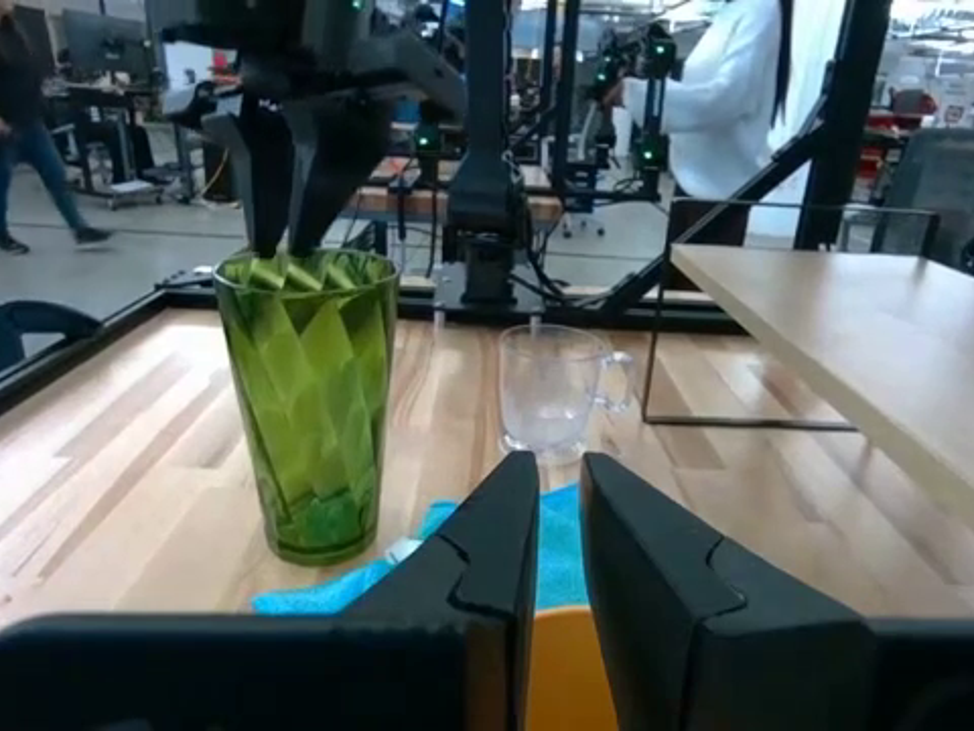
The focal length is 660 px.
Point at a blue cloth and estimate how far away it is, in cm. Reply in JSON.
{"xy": [559, 581], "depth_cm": 33.9}
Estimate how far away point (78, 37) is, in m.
4.289
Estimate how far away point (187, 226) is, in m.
4.580
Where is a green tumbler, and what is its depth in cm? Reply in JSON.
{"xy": [307, 307], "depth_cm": 30.4}
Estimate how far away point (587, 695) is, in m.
0.169
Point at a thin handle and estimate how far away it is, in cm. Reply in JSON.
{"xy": [613, 405], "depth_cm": 57.0}
